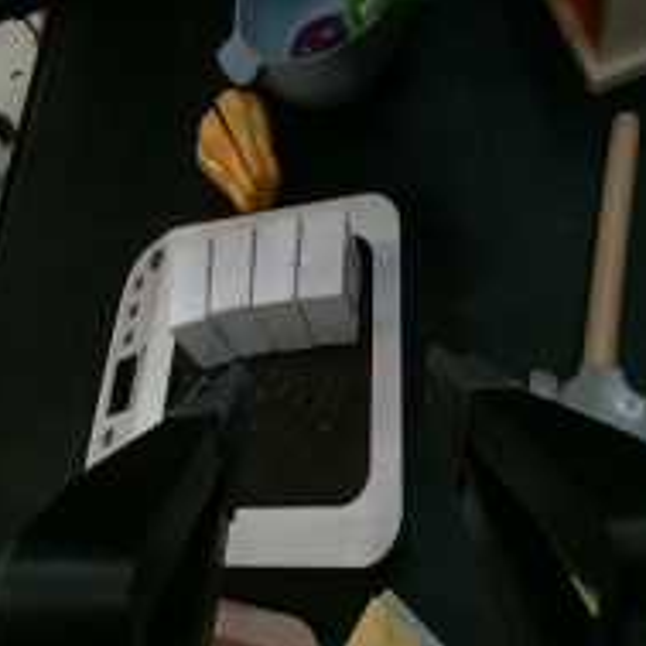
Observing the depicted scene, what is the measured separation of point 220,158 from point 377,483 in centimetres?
18.9

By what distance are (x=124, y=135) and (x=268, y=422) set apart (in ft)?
0.84

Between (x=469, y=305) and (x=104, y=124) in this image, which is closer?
(x=469, y=305)

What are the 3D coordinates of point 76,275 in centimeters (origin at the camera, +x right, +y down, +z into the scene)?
(-17.7, -2.6, 38.1)

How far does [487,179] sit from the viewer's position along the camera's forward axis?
1.022 ft

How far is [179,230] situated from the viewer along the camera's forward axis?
13.20 inches

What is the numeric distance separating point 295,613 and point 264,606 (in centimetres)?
1.6

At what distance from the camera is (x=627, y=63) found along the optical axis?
1.009 ft

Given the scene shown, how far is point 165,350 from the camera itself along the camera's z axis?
30.2 cm

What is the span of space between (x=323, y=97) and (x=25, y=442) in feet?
0.82

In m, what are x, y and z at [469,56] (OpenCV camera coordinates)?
(0.097, -0.132, 0.353)

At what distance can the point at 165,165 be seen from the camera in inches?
15.75

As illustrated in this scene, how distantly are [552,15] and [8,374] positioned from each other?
40.4cm

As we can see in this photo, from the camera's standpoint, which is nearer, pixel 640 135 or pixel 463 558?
pixel 463 558

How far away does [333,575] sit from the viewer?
0.820ft

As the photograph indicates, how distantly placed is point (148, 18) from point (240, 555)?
40.0 cm

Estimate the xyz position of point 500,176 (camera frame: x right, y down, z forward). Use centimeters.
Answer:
(10.2, -6.3, 30.9)

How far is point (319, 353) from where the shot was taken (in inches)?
10.83

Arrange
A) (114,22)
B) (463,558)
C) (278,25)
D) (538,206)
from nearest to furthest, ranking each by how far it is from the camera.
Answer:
(463,558) < (538,206) < (278,25) < (114,22)

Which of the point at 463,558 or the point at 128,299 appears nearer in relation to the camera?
the point at 463,558

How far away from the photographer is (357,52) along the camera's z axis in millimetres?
326

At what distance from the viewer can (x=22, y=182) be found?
44.4 cm

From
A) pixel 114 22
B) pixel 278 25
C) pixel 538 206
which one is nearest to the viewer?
pixel 538 206
